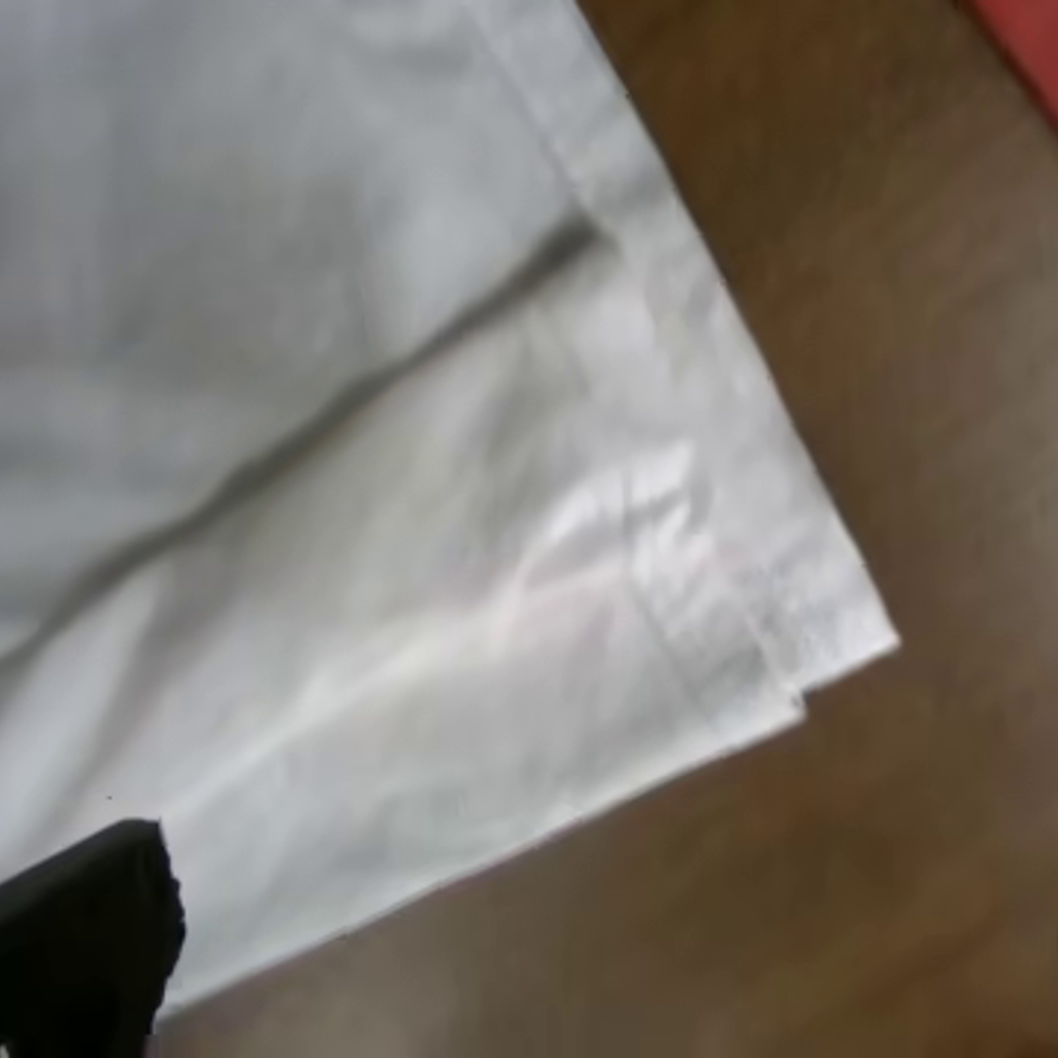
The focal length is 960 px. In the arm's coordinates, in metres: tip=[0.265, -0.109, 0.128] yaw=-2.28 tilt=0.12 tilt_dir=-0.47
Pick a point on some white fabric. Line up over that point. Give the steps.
White fabric: at (130, 236)
Where the gripper would land: (641, 493)
Gap right in the picture: about -0.116 m
Gap up in the picture: about 0.059 m
Picture right, in the arm's axes = (cos(yaw), sin(yaw)) = (cos(-2.28), sin(-2.28)) = (-0.651, -0.759)
Picture up, in the arm's axes = (-sin(yaw), cos(yaw)) = (0.759, -0.651)
Move = gap right * picture right + gap up * picture up = -0.116 * (-0.651, -0.759) + 0.059 * (0.759, -0.651) = (0.120, 0.050) m
New position = tip + move = (0.265, -0.109) + (0.120, 0.050) = (0.385, -0.059) m
Length of the move = sqrt(0.120^2 + 0.050^2) = 0.130 m
Lined up to begin with (within 0.02 m)? 0.130 >= 0.02, so no
